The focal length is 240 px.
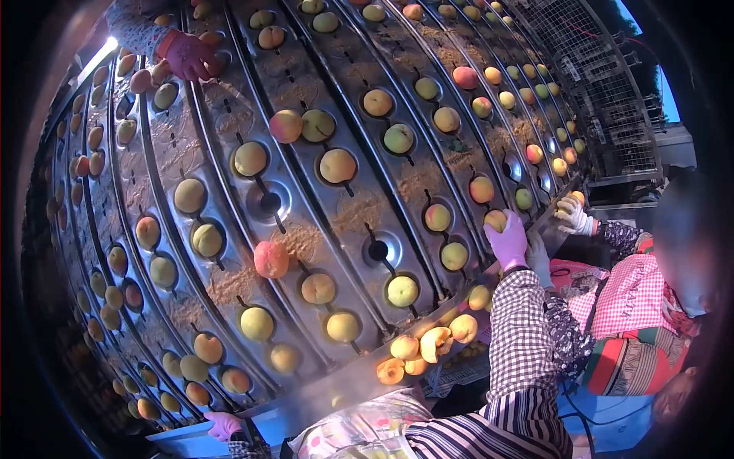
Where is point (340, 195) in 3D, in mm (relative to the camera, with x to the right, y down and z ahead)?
(-59, -57, 431)

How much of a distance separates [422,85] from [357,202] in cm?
31.9

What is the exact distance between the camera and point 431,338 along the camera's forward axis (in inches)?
16.43

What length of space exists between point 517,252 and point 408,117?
0.371m

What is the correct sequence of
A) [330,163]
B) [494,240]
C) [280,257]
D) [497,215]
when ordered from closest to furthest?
1. [280,257]
2. [330,163]
3. [494,240]
4. [497,215]

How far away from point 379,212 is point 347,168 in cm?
10.4

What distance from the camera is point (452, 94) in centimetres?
49.6

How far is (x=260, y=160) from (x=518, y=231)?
548mm

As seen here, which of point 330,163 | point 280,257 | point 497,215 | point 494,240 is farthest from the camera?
point 497,215

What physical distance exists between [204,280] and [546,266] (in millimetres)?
759

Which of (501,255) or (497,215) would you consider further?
(497,215)

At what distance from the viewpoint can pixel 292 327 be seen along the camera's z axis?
0.406m

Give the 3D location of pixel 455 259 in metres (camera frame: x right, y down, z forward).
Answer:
(0.175, 0.069, 0.469)

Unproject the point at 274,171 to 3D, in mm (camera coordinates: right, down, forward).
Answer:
(-182, -103, 402)

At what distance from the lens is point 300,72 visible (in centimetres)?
40.1

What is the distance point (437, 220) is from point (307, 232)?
0.833 ft

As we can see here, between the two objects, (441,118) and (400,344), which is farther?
(441,118)

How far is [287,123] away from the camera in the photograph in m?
0.343

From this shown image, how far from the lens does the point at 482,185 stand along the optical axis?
1.611 feet

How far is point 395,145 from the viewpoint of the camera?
444 millimetres

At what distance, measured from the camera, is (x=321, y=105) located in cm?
42.0

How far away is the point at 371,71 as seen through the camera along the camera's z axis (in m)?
0.443

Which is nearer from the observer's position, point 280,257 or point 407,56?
point 280,257
